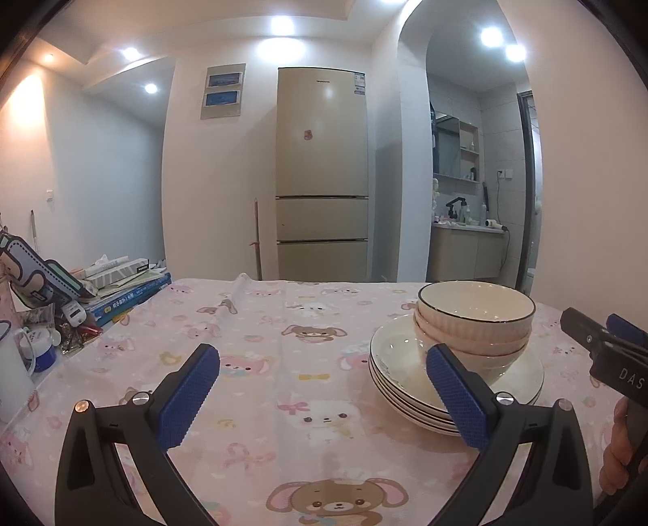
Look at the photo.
Of pixel (198, 107) and pixel (168, 305), which is a longer way from the camera?
=> Pixel (198, 107), I'd say.
Of pixel (330, 170) and pixel (273, 90), which is a longer way from the camera?
=> Pixel (273, 90), I'd say.
What distance is pixel (257, 147) from the camera at?
=> That's 1.60 m.
Now find how far pixel (168, 305) is from pixel (257, 147).
=> approx 1.52 m
